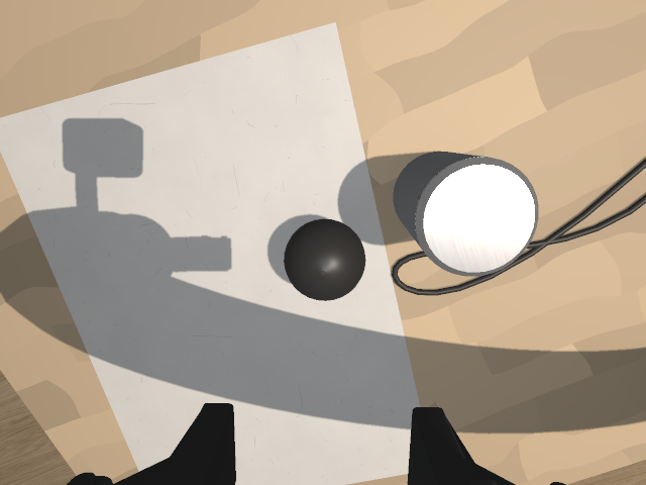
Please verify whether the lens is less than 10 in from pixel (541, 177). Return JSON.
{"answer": false}
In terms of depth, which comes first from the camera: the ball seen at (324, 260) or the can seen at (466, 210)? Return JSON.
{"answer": "can"}
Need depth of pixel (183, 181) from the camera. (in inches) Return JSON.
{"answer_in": 13.9}
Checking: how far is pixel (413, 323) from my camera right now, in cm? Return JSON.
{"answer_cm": 37.9}
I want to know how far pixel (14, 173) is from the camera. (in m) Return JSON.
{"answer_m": 0.355}
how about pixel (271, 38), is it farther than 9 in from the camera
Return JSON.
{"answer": true}
